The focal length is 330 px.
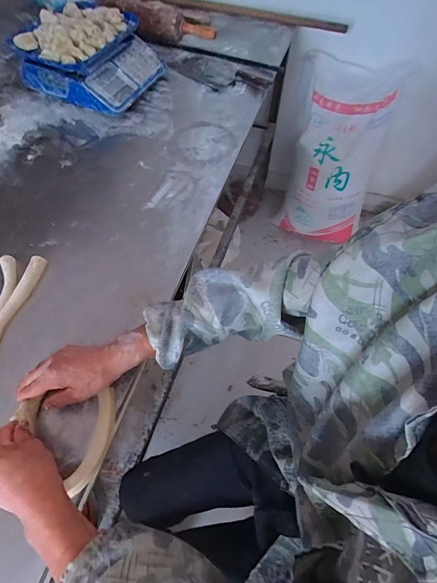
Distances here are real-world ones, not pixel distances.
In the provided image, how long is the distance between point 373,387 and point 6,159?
88.4 centimetres

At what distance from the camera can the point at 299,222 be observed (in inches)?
61.89

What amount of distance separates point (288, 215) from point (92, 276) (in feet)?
3.826

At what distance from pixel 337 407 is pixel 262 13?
3.655 ft

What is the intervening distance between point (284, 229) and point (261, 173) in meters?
0.301

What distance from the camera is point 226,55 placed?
36.29 inches

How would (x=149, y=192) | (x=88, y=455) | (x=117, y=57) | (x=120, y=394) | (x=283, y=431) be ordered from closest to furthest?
(x=88, y=455) < (x=120, y=394) < (x=283, y=431) < (x=149, y=192) < (x=117, y=57)

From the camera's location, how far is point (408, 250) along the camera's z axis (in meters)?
0.283

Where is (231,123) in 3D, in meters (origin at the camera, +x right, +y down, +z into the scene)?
(0.032, -0.423, 0.821)

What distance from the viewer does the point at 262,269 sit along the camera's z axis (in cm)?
44.3

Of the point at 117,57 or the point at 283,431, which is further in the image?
the point at 117,57

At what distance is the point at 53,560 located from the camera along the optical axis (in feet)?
1.083

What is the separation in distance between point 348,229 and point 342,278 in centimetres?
145.6

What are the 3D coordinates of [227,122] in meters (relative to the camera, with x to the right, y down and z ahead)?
(0.023, -0.426, 0.821)

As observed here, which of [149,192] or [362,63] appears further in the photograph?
[362,63]

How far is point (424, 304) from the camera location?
0.864 ft

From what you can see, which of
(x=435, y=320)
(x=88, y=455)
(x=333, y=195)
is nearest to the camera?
(x=435, y=320)

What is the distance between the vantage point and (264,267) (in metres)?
0.443

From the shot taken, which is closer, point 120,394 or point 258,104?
point 120,394

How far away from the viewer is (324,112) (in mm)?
1251

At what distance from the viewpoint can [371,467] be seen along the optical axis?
0.947 ft

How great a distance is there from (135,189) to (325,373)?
1.823 feet

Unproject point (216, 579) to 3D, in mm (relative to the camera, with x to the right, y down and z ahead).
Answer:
(-2, 303, 344)
